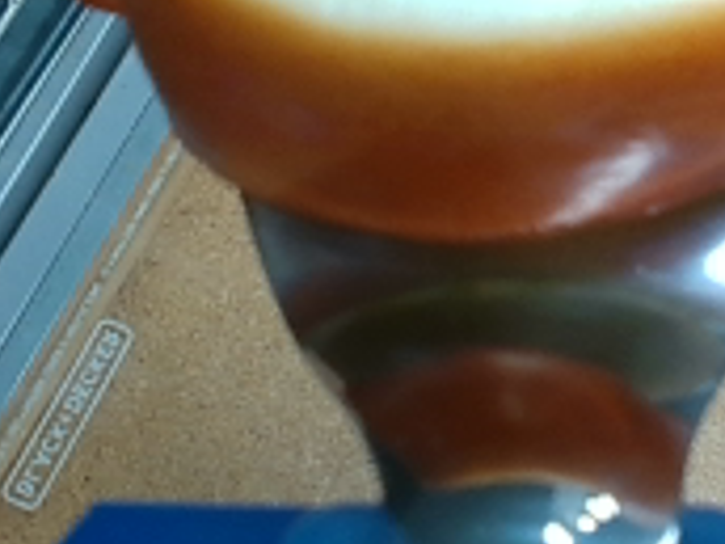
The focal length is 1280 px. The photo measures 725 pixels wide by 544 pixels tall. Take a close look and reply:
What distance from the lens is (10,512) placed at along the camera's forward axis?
392mm

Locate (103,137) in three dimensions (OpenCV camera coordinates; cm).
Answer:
(-7.9, -4.1, 40.0)

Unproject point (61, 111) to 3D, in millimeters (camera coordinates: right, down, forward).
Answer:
(-90, -48, 391)

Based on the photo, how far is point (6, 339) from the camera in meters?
0.38

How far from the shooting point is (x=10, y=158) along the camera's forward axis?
378mm

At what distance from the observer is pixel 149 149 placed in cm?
40.6

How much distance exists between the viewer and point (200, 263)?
1.516ft

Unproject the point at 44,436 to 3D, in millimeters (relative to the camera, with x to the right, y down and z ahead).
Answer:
(-99, 51, 404)

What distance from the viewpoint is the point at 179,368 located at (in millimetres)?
445

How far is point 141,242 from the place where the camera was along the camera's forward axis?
1.521ft

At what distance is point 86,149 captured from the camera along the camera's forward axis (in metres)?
0.40

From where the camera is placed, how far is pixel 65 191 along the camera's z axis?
392mm

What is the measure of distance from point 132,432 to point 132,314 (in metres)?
0.04
